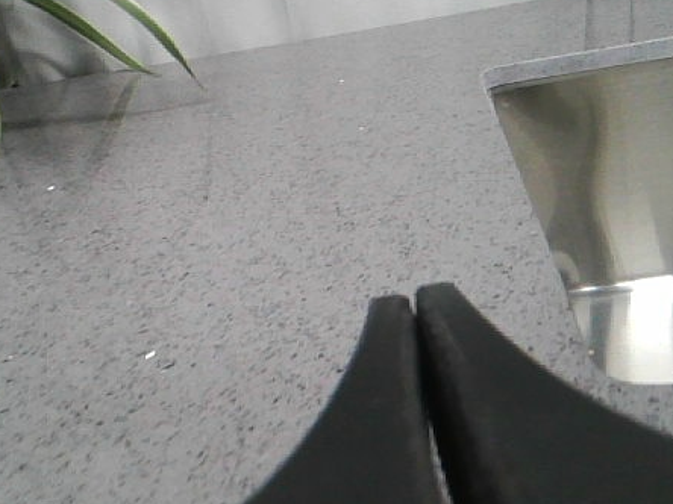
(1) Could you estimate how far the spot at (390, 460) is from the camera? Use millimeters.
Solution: It's about 69 millimeters away.
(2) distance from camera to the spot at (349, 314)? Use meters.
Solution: It's 0.31 meters away.
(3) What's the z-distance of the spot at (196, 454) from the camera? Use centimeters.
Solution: 25 centimeters or so.
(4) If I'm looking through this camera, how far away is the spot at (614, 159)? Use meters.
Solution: The depth is 0.54 meters.
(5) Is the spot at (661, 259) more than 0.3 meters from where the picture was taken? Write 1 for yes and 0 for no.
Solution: 1
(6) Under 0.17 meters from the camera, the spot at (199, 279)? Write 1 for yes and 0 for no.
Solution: 0
